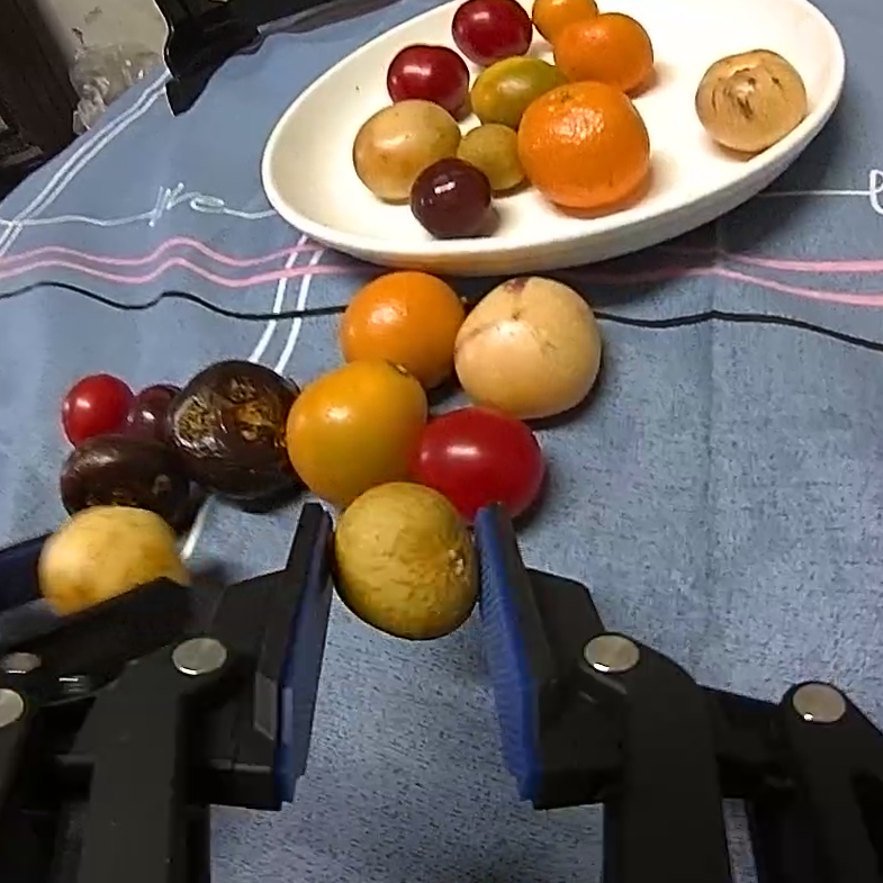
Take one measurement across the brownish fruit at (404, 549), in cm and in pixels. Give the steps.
True size ≈ 2.8 cm
Edge pixels: (401, 481), (410, 641)
Apparent size = sqrt((410 - 401)^2 + (641 - 481)^2) = 160 px
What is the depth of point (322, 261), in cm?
27.6
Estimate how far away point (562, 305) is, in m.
0.184
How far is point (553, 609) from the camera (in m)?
0.090
